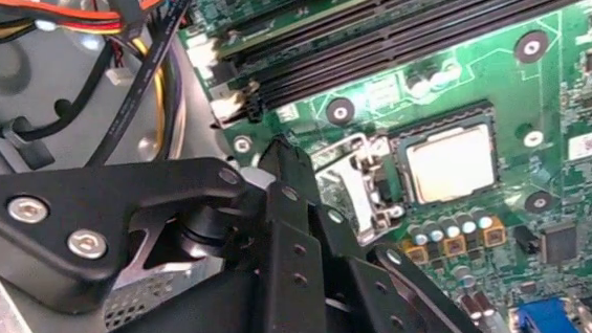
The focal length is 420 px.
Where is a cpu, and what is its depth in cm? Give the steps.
Location: (452, 165)
Endpoints: (411, 176), (491, 153)
Size in pixels = √((491 - 411)² + (176 - 153)²) = 83 px
True size ≈ 3.5 cm
Depth = focal length · true size / size in pixels = 420 · 3.5 / 83 = 17.7 cm
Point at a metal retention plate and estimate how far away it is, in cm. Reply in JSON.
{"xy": [356, 193], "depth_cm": 19.1}
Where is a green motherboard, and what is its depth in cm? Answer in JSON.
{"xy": [508, 81], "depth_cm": 16.6}
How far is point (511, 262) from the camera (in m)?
0.21
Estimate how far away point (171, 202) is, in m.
0.10
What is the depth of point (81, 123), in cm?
19.4
